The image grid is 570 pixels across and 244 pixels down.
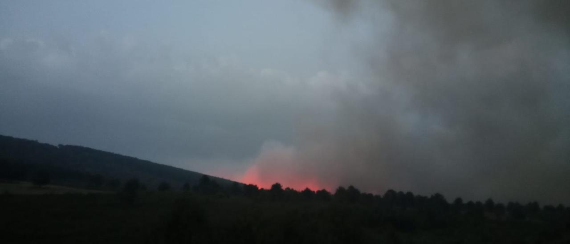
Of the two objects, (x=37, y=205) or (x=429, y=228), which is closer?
(x=37, y=205)

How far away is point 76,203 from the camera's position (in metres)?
52.3

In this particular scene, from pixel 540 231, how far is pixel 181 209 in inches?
1421

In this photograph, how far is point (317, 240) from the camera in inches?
1093

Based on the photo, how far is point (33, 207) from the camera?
4459cm

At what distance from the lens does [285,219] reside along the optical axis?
2902 cm

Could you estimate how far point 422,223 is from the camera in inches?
2500

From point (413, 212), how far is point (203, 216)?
5178 cm

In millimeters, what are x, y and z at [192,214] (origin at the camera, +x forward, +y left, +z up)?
(28109, 5915, -5915)

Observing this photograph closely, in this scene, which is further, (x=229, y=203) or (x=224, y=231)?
(x=229, y=203)

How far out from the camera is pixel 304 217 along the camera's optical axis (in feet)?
103

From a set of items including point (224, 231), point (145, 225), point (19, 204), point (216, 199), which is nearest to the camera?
point (224, 231)

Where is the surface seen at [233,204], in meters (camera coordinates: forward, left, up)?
(47.34, 5.59, -8.91)

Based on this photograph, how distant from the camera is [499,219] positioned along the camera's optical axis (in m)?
73.8

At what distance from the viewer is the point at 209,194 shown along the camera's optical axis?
79812 mm

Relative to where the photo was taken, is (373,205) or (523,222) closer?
(523,222)

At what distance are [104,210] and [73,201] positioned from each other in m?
5.17

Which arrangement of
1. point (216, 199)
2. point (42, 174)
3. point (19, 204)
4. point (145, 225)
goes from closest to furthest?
point (145, 225), point (19, 204), point (216, 199), point (42, 174)

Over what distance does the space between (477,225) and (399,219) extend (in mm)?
12530

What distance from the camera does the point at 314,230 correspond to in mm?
28953

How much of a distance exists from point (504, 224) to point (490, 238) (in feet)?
60.4

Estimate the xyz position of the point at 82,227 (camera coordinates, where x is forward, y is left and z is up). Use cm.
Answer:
(4038, 1865, -968)

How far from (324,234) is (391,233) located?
35.0ft
